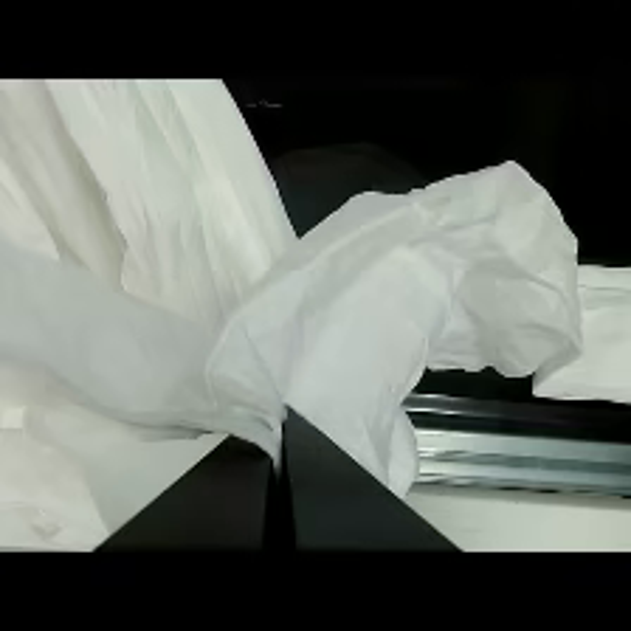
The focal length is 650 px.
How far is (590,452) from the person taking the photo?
0.426 meters

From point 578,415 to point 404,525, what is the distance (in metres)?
0.322

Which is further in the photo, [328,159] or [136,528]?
[328,159]

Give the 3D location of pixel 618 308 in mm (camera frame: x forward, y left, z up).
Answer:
(395, -210, 25)

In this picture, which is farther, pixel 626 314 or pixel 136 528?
pixel 626 314

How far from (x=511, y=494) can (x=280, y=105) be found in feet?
0.945

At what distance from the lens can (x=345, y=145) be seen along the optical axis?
0.376 meters

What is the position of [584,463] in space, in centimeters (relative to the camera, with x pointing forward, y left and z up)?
(42.7, -20.5, -7.5)

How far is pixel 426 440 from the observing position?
421 mm

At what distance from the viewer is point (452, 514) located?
43.0cm

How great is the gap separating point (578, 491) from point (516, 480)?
0.042 metres

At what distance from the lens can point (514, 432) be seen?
0.421 m

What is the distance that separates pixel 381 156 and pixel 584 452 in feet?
0.767

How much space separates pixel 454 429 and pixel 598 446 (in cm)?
9.6

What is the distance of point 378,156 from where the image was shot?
37.7cm

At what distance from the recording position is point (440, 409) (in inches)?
16.41

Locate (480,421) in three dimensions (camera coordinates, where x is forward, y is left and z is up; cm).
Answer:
(41.9, -13.4, -4.6)

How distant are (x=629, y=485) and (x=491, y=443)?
0.097 m

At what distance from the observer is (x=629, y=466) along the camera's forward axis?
42.8 centimetres

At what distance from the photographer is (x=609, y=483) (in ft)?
1.409
